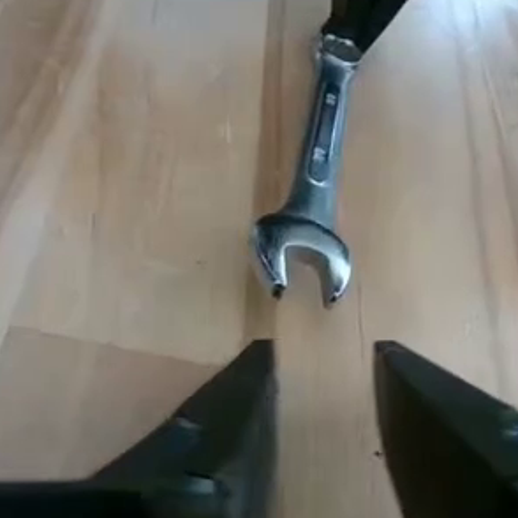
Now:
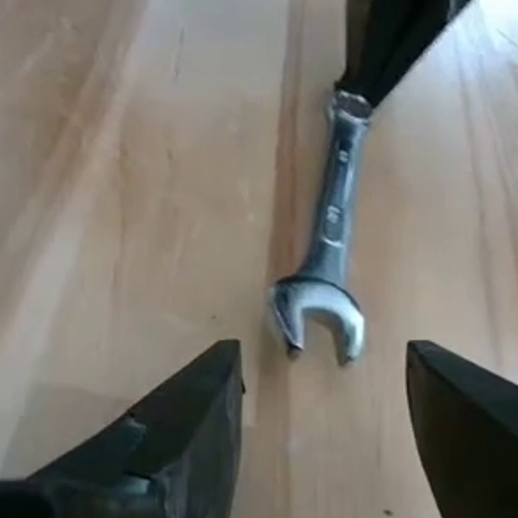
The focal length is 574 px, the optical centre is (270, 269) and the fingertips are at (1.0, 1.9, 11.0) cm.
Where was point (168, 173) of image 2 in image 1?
[147, 116]
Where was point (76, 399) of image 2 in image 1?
[56, 344]
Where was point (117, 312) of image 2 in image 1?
[96, 257]
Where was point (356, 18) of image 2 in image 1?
out of view
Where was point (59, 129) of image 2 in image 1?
[33, 75]
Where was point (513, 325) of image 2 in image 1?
[506, 267]
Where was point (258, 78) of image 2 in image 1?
[242, 21]
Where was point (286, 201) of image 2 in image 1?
[271, 143]
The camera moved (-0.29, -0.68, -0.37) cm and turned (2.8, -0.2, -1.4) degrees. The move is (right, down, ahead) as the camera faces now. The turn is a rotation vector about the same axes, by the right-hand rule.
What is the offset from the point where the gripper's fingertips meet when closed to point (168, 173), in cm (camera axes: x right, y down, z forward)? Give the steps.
Same point in image 1: (147, 116)
Lens distortion: small
Without the rotation = (147, 116) rotated by (-2.8, 0.2, 1.4) degrees = (154, 143)
Disparity in y = 143 - 173 = -30 px
Pixels from centre = 143 - 269 = -126 px
Depth = (focal length * move down - pixels from centre * move ahead) / disparity = (574 * (-0.68) - (-126) * (-0.37)) / (-30) = (-390.32 - 46.62) / (-30) = -436.94 / (-30) = 14.6 cm
Right of the camera = (x - centre x) * depth / focal length = (168 - 270) * 14.6 / 574 = -2.6 cm
Down from the camera = (y - centre y) * depth / focal length = (173 - 269) * 14.6 / 574 = -2.4 cm
From the fingertips = (right, down, depth) - fingertips = (-2.6, -2.4, 14.6) - (1.0, 1.9, 11.0) = (-3.6, -4.3, 3.6) cm
If I closed now, would that point be between the fingertips? no
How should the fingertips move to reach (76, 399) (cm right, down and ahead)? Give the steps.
Same point in image 1: (56, 344)
Lens distortion: small
Without the rotation = (56, 344) rotated by (-2.8, 0.2, 1.4) degrees = (55, 367)
Disparity in y = 367 - 399 = -32 px
Pixels from centre = 367 - 269 = 98 px
Depth = (focal length * move down - pixels from centre * move ahead) / disparity = (574 * (-0.68) - 98 * (-0.37)) / (-32) = (-390.32 - (-36.26)) / (-32) = -354.06 / (-32) = 11.1 cm
Right of the camera = (x - centre x) * depth / focal length = (76 - 270) * 11.1 / 574 = -3.8 cm
Down from the camera = (y - centre y) * depth / focal length = (399 - 269) * 11.1 / 574 = 2.5 cm
From the fingertips = (right, down, depth) - fingertips = (-3.8, 2.5, 11.1) - (1.0, 1.9, 11.0) = (-4.8, 0.6, 0.1) cm
If I closed now, would that point be between the fingertips? maybe
